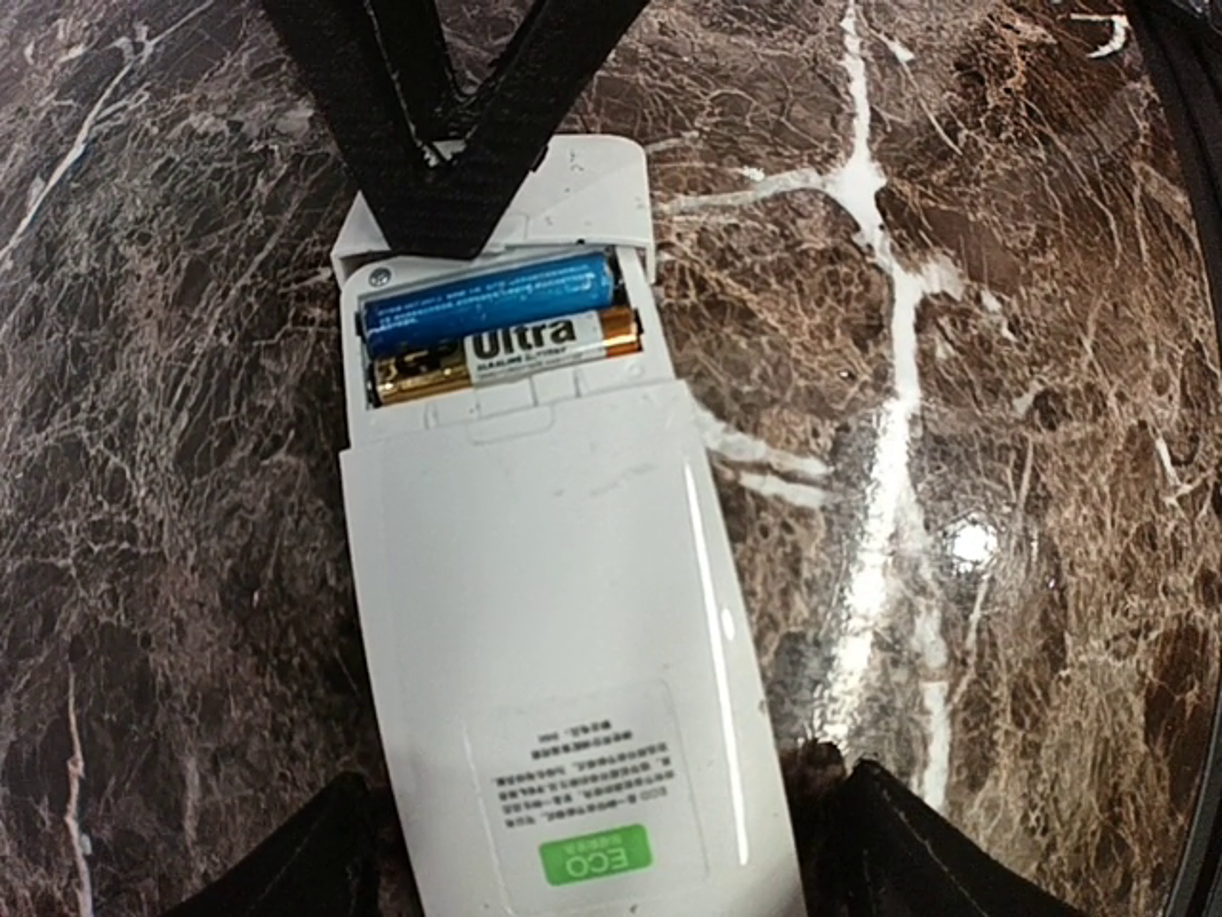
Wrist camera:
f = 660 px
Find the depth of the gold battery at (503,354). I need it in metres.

0.100m

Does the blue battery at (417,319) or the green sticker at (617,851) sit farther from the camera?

the blue battery

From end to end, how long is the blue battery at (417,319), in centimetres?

4.2cm

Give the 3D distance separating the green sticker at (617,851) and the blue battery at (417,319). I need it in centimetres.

8.5cm

